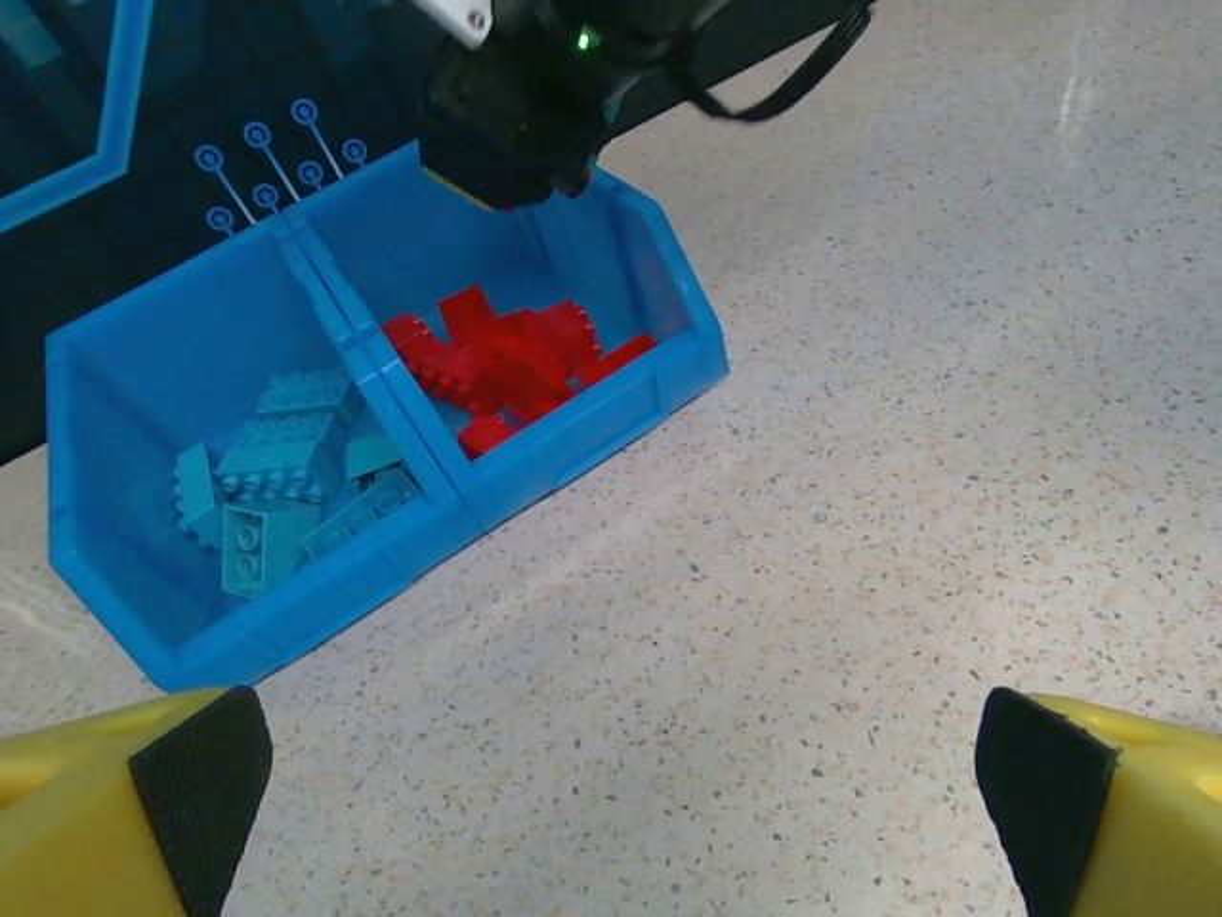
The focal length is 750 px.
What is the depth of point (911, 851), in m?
0.256
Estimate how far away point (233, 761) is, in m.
0.086
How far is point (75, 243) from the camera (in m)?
0.513
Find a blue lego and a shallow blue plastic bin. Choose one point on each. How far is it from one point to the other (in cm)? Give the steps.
Blue lego: pixel (260, 554), depth ≈ 40.1 cm
Shallow blue plastic bin: pixel (392, 239), depth ≈ 48.7 cm
Difference across the image ≈ 20.1 cm
Depth difference = 48.7 - 40.1 = 8.6 cm
Distance = √(difference across the image² + depth difference²) = √(20.1² + 8.6²) = 21.9 cm
